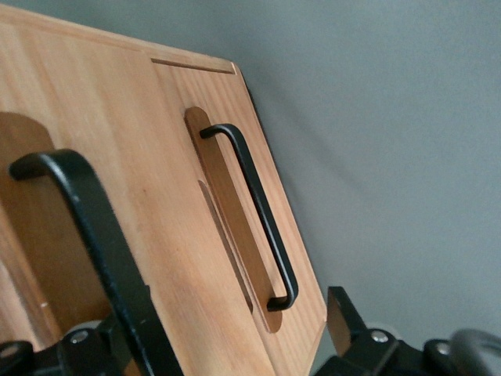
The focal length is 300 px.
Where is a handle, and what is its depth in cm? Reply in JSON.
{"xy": [75, 179], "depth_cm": 9.7}
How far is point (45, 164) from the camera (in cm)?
9.6
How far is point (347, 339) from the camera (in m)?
0.103
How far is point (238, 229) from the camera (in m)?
0.254
